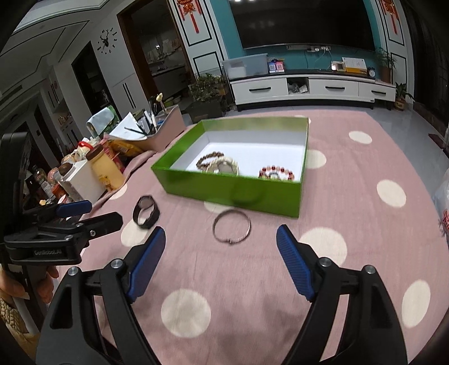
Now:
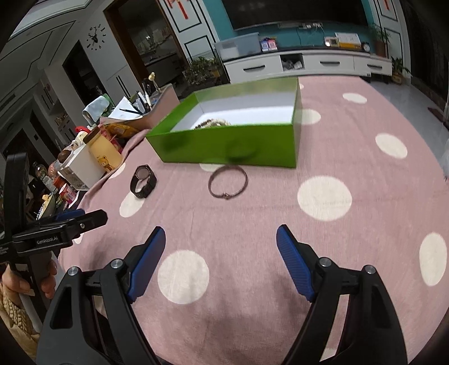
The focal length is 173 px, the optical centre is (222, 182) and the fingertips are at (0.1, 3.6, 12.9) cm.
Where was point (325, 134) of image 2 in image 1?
[328, 181]
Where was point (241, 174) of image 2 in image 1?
[245, 220]
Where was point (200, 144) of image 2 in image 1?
[205, 183]
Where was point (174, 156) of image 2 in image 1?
[177, 190]
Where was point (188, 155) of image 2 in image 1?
[193, 192]
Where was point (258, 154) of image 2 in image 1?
[262, 199]
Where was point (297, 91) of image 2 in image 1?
[307, 135]
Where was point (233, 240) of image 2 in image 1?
[234, 285]
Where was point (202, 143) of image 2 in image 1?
[207, 182]
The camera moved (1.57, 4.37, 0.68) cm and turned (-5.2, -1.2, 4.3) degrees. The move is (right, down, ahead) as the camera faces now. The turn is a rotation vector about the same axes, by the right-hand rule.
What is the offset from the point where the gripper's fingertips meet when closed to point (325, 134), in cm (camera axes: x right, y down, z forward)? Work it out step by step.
In image 1: (328, 181)
Lens distortion: too large to triangulate
Depth by eye ≈ 25.8 cm
Right of the camera ≈ 18.2 cm
Down from the camera ≈ -8.4 cm
From the fingertips = (right, down, depth) − fingertips = (18.2, -8.4, 25.8) − (0.1, 3.6, 12.9) = (18.1, -12.0, 12.9) cm
If I closed now, would that point be between the fingertips? no
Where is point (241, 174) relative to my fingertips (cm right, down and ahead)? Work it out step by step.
In image 1: (245, 220)
Lens distortion: small
Without the rotation = (245, 220) rotated by (5.2, 1.2, -4.3) degrees = (250, 202)
Shift in y = 202 − 174 = 28 px
Pixels from centre = 202 − 182 = 20 px
Depth = (focal length × move down − pixels from centre × move ahead) / shift = (173 × 4.37 − 20 × 0.68) / 28 = (756.01 − 13.6) / 28 = 742.41 / 28 = 26.5 cm
Right of the camera = (x − centre x) × depth / focal length = (241 − 222) × 26.5 / 173 = 2.9 cm
Down from the camera = (y − centre y) × depth / focal length = (174 − 182) × 26.5 / 173 = -1.2 cm
From the fingertips = (right, down, depth) − fingertips = (2.9, -1.2, 26.5) − (0.1, 3.6, 12.9) = (2.8, -4.8, 13.6) cm
If I closed now, would that point be between the fingertips? no
